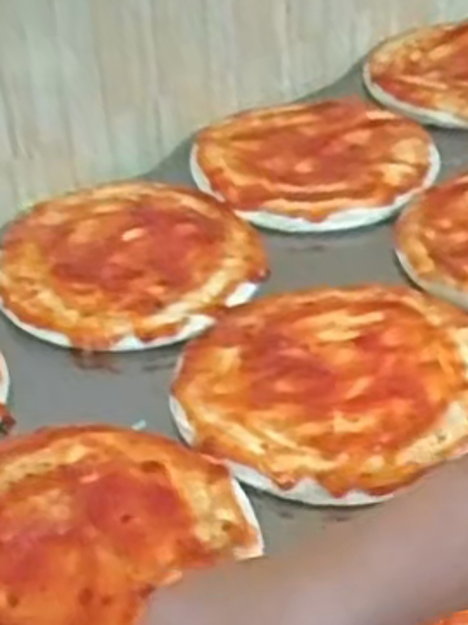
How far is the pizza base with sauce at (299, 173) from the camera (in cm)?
92.1
